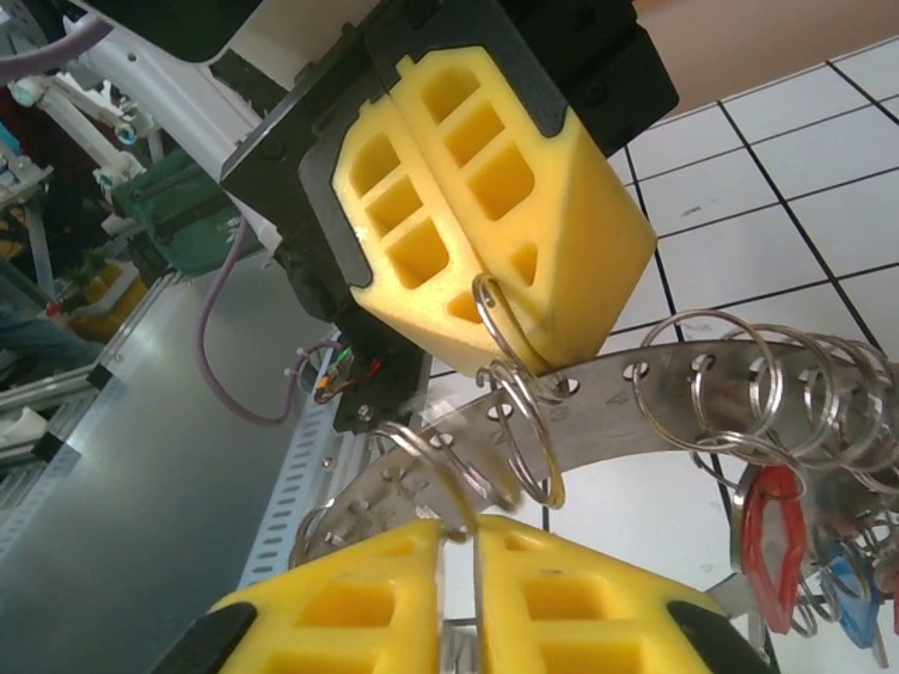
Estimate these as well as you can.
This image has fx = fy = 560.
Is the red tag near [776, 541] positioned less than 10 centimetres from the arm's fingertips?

yes

